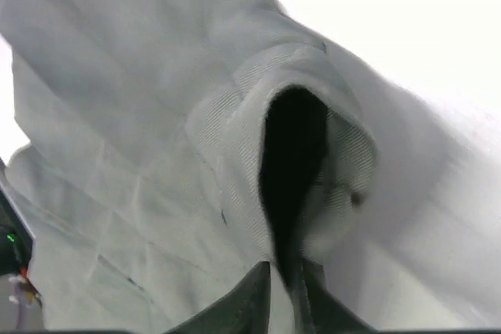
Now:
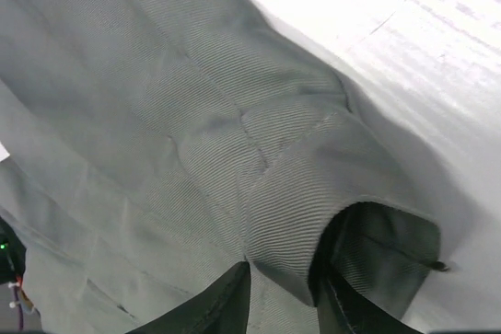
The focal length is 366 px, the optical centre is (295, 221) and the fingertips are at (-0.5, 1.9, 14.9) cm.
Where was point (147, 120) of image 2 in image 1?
[164, 100]
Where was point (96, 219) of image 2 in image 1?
[110, 196]
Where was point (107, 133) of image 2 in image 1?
[125, 112]
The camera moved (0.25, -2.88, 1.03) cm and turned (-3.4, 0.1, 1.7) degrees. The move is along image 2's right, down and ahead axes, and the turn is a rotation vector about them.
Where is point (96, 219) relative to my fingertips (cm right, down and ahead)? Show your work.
In image 1: (110, 196)
Lens distortion: small
Without the rotation = (110, 196) rotated by (3.4, -0.1, -1.7) degrees = (107, 180)
Shift in y = 180 - 219 = -39 px
Pixels from centre = 180 - 221 = -41 px
Depth = (focal length * move down - pixels from centre * move ahead) / shift = (366 * (-2.88) - (-41) * 1.03) / (-39) = (-1054.08 - (-42.23)) / (-39) = -1011.85 / (-39) = 25.9 cm
Right of the camera: about -14.3 cm
Down from the camera: about -0.2 cm
From the fingertips = (right, down, depth) - fingertips = (-14.3, -0.2, 25.9) - (-0.5, 1.9, 14.9) = (-13.8, -2.1, 11.0) cm
If I closed now, would that point be between the fingertips? no
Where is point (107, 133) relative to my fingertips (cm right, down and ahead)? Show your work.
In image 1: (125, 112)
Lens distortion: small
Without the rotation = (125, 112) rotated by (3.4, -0.1, -1.7) degrees = (117, 93)
Shift in y = 93 - 133 = -40 px
Pixels from centre = 93 - 221 = -128 px
Depth = (focal length * move down - pixels from centre * move ahead) / shift = (366 * (-2.88) - (-128) * 1.03) / (-40) = (-1054.08 - (-131.84)) / (-40) = -922.24 / (-40) = 23.1 cm
Right of the camera: about -12.0 cm
Down from the camera: about -5.6 cm
From the fingertips = (right, down, depth) - fingertips = (-12.0, -5.6, 23.1) - (-0.5, 1.9, 14.9) = (-11.5, -7.5, 8.2) cm
If I closed now, would that point be between the fingertips? no
